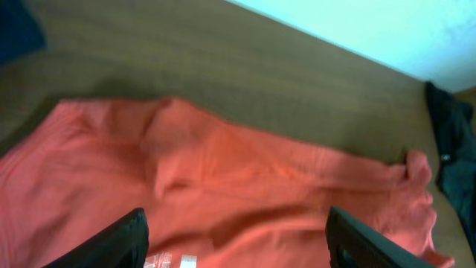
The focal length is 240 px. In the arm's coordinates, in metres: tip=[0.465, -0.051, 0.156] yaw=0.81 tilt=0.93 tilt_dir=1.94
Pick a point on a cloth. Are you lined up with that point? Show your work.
Cloth: at (235, 187)
Spot straight below the gripper: (150, 221)
Gap right in the image ≈ 0.094 m
Gap up in the image ≈ 0.041 m
Image right, in the arm's axes = (cos(yaw), sin(yaw)) = (cos(0.81), sin(0.81)) = (0.689, 0.724)
Image up, in the arm's axes = (-sin(yaw), cos(yaw)) = (-0.724, 0.689)
Move = gap right × image right + gap up × image up = 0.094 × (0.689, 0.724) + 0.041 × (-0.724, 0.689) = (0.035, 0.096) m
Target = tip + move = (0.465, -0.051) + (0.035, 0.096) = (0.500, 0.045) m
Distance to move = √(0.035² + 0.096²) = 0.102 m
Lined up (within 0.02 m)? 0.102 ≥ 0.02, so no
